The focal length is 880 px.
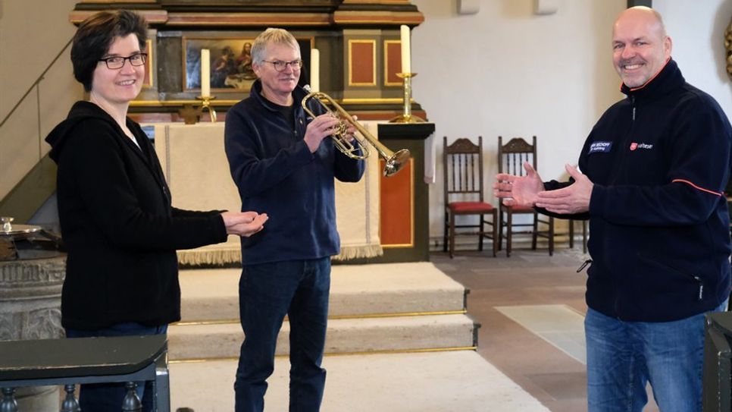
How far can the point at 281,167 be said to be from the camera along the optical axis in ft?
9.83

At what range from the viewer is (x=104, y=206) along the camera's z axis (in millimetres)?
2186

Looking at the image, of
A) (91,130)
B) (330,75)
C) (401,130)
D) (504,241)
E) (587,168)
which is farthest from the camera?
(504,241)

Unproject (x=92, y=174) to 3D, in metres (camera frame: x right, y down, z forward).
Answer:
(-0.68, -0.08, 2.19)

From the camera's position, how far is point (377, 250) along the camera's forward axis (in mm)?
5738

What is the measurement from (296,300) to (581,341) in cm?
263

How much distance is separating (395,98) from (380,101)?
0.46 ft

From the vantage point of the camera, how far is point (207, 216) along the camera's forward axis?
2.52 metres

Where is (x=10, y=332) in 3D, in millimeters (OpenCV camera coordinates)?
(-1358, 484, 3381)

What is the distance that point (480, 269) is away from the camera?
8062 millimetres

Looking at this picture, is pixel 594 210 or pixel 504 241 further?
pixel 504 241

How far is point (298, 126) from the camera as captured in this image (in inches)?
127

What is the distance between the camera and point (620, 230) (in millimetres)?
2492

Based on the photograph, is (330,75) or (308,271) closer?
(308,271)

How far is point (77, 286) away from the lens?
221 cm

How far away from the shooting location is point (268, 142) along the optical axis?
3.15 metres

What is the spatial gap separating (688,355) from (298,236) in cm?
135

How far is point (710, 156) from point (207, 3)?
563cm

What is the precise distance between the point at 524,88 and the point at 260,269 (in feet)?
22.0

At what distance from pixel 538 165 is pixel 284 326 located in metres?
5.06

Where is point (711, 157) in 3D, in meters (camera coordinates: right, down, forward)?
(0.92, -0.13, 2.35)

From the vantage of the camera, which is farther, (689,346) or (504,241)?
(504,241)

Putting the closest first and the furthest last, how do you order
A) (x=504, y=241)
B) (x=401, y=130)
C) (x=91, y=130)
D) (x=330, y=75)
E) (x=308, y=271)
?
1. (x=91, y=130)
2. (x=308, y=271)
3. (x=401, y=130)
4. (x=330, y=75)
5. (x=504, y=241)
